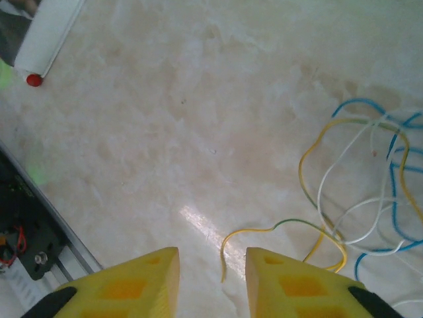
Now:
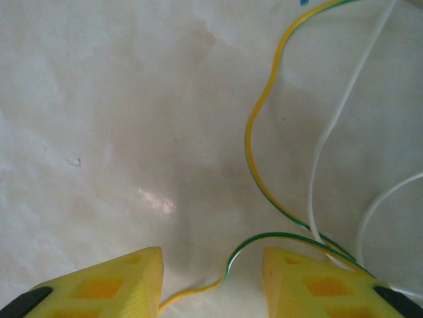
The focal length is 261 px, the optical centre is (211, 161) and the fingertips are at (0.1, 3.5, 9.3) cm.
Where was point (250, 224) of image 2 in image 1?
[290, 198]
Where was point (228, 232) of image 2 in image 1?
[278, 201]
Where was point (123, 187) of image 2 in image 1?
[233, 168]
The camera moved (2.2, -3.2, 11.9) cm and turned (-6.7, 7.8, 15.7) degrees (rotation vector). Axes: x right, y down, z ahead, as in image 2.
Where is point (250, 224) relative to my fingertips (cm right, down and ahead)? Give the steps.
Same point in image 1: (290, 198)
Lens distortion: small
With the camera's turn undone = (290, 198) rotated by (6.7, -7.8, -15.7) degrees = (255, 150)
Disparity in y = 150 − 224 = -74 px
Pixels from centre = 150 − 161 = -11 px
Depth = (focal length × move down − pixels from centre × move ahead) / disparity = (261 × (-3.2) − (-11) × 11.9) / (-74) = (-835.2 − (-130.9)) / (-74) = -704.3 / (-74) = 9.5 cm
Right of the camera = (x − centre x) × depth / focal length = (250 − 211) × 9.5 / 261 = 1.4 cm
Down from the camera = (y − centre y) × depth / focal length = (224 − 161) × 9.5 / 261 = 2.3 cm
Offset = (right, down, depth) − fingertips = (1.4, 2.3, 9.5) − (0.1, 3.5, 9.3) = (1.3, -1.2, 0.2) cm
Between the fingers? maybe
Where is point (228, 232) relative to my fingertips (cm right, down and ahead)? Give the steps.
Same point in image 1: (278, 201)
Lens distortion: small
With the camera's turn undone = (278, 201) rotated by (6.7, -7.8, -15.7) degrees = (245, 156)
Disparity in y = 156 − 232 = -76 px
Pixels from centre = 156 − 161 = -5 px
Depth = (focal length × move down − pixels from centre × move ahead) / disparity = (261 × (-3.2) − (-5) × 11.9) / (-76) = (-835.2 − (-59.5)) / (-76) = -775.7 / (-76) = 10.2 cm
Right of the camera = (x − centre x) × depth / focal length = (228 − 211) × 10.2 / 261 = 0.7 cm
Down from the camera = (y − centre y) × depth / focal length = (232 − 161) × 10.2 / 261 = 2.8 cm
Offset = (right, down, depth) − fingertips = (0.7, 2.8, 10.2) − (0.1, 3.5, 9.3) = (0.6, -0.7, 0.9) cm
Between the fingers? maybe
